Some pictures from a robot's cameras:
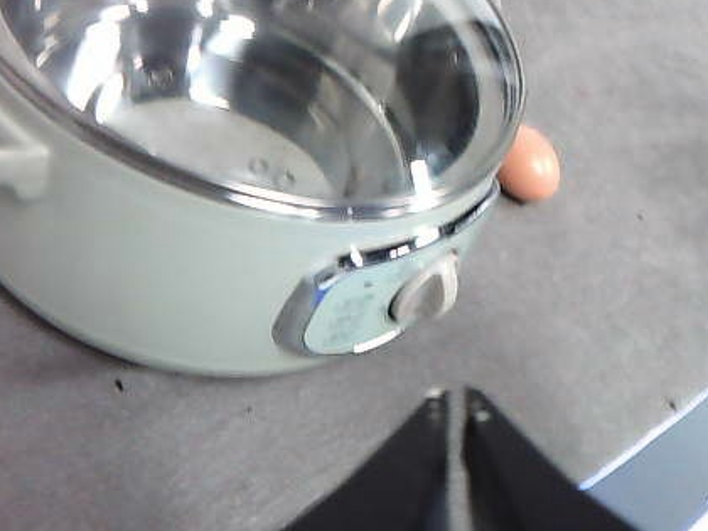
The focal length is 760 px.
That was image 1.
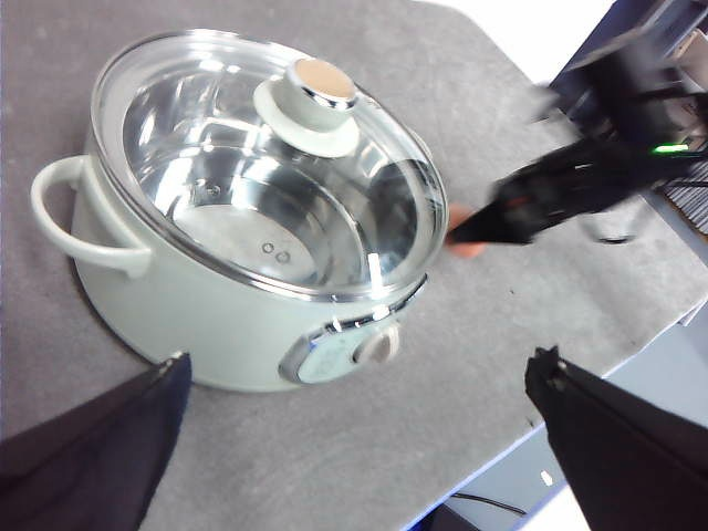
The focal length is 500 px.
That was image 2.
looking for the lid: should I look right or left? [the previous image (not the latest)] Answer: left
